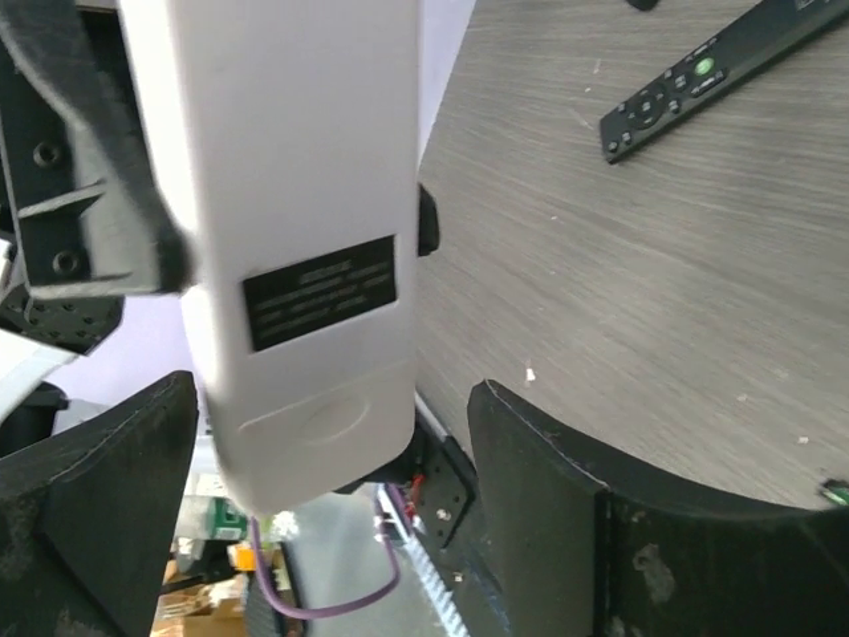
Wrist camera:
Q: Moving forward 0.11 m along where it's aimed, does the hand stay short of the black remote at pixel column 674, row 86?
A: Yes
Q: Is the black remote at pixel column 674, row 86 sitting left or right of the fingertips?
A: Right
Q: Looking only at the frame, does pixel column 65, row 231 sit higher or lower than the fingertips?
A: Higher
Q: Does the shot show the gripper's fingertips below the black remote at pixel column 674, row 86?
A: Yes
